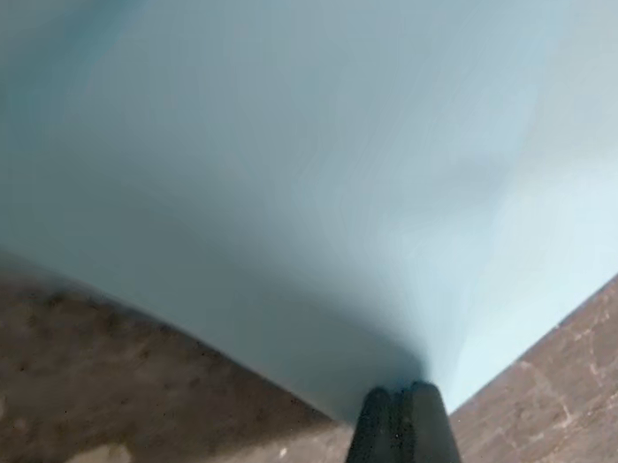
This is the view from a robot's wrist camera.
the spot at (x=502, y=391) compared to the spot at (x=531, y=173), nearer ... The spot at (x=531, y=173)
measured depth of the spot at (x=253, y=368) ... 9.0 cm
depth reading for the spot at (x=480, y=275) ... 9.4 cm
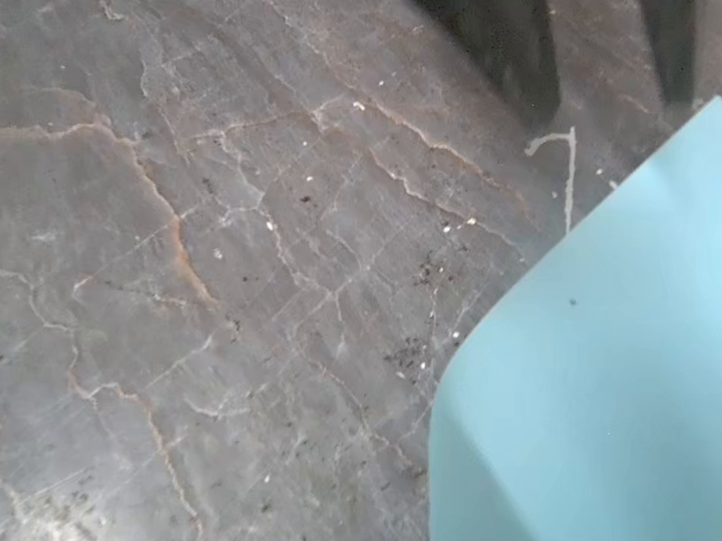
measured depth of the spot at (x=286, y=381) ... 15.7 cm
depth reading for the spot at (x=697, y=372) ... 15.0 cm
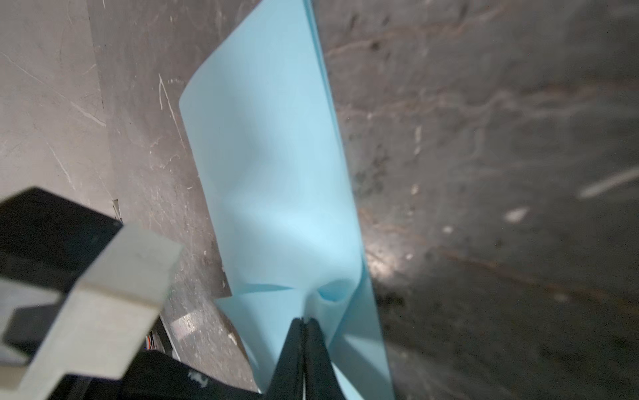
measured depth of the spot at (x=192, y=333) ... 23.7 cm
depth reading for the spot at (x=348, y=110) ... 6.7 cm
